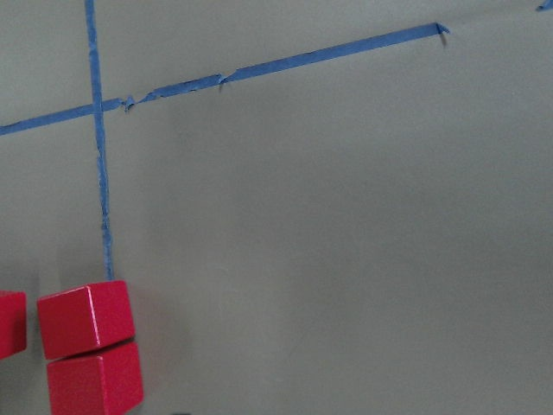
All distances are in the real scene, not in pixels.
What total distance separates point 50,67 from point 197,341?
12.05 inches

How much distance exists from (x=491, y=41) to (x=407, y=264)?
18.3 centimetres

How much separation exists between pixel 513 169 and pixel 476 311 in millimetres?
109

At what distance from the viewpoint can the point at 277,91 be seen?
343mm

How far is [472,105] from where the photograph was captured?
30.7 cm

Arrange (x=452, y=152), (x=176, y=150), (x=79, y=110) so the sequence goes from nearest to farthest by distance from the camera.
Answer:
(x=452, y=152) < (x=176, y=150) < (x=79, y=110)

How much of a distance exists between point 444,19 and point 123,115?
0.291 meters

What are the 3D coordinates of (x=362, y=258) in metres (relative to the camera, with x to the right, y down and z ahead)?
(0.067, 0.042, 0.315)

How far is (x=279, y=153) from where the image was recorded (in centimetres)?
33.8

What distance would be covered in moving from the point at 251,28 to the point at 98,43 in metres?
0.156

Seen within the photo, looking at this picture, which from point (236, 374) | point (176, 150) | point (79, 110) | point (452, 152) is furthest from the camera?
point (79, 110)

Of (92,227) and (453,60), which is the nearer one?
(453,60)

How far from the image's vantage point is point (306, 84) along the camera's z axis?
1.109ft

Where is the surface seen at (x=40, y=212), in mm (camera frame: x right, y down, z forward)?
(-230, 6, 386)

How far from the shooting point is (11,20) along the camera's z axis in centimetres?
41.7

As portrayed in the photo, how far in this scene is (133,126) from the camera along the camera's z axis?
372mm

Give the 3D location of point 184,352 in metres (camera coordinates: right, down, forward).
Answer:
(-0.079, 0.125, 0.340)

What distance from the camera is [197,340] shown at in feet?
1.112

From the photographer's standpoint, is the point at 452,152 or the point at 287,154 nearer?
the point at 452,152

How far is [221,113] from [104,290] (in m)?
0.178

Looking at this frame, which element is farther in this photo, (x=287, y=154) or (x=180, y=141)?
(x=180, y=141)

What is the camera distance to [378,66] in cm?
32.6

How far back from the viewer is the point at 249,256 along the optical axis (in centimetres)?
33.6
